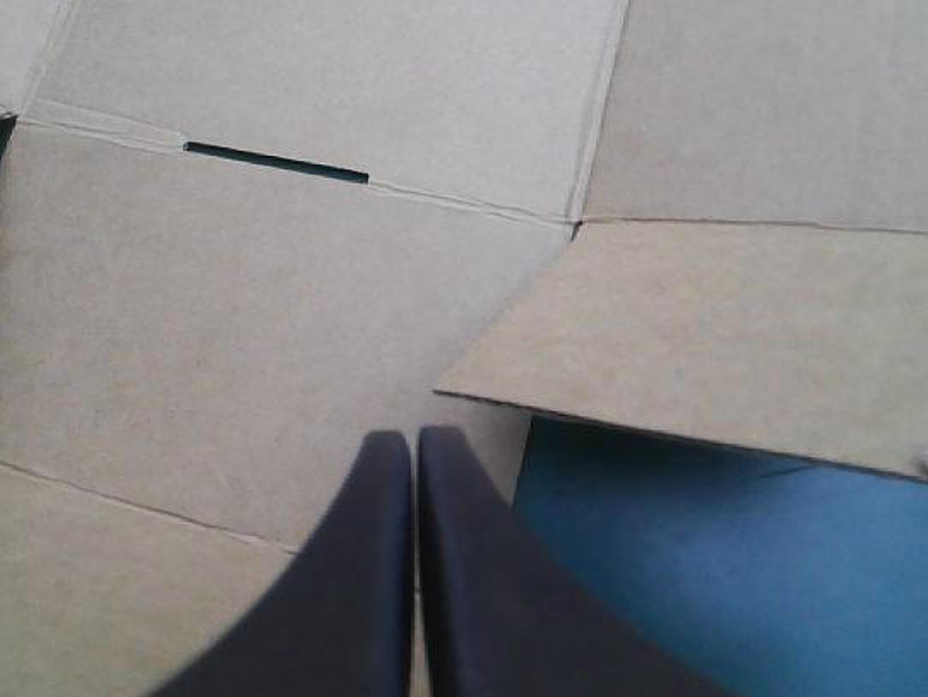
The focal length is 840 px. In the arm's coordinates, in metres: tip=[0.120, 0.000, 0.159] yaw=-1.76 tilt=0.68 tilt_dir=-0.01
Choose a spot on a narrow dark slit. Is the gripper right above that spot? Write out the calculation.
Narrow dark slit: at (302, 166)
Going straight down, the gripper lands at: (465, 508)
Gap right in the picture ≈ -0.041 m
Gap up in the picture ≈ 0.094 m
Picture right, in the arm's axes = (cos(yaw), sin(yaw)) = (cos(-1.76), sin(-1.76)) = (-0.188, -0.982)
Picture up, in the arm's axes = (-sin(yaw), cos(yaw)) = (0.982, -0.188)
Move = gap right · picture right + gap up · picture up = -0.041 · (-0.188, -0.982) + 0.094 · (0.982, -0.188) = (0.100, 0.023) m
Goal = tip + move = (0.120, 0.000) + (0.100, 0.023) = (0.220, 0.023) m
Length of the move = √(0.100² + 0.023²) = 0.103 m
Lined up (within 0.02 m)? 0.103 ≥ 0.02, so no
